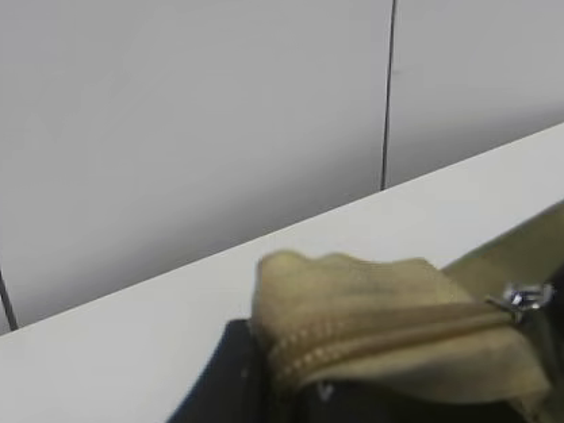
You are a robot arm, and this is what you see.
**How far back from the lens is point column 273, row 110, in cm? Round it.**
55 cm

**For this image, determine the depth of point column 208, row 161. Give it in cm. Round it.**
54 cm

**How far does point column 322, row 384 lie from the point of view of this shot, in cm? Round it.**
9 cm

**From the camera, how far is point column 102, row 145, in cm? Round it.**
48 cm

**Out of point column 4, row 214 and point column 309, row 212, which one is the farther away?**
point column 309, row 212

**Camera distance of point column 434, row 203, in cm? Round it.**
60 cm

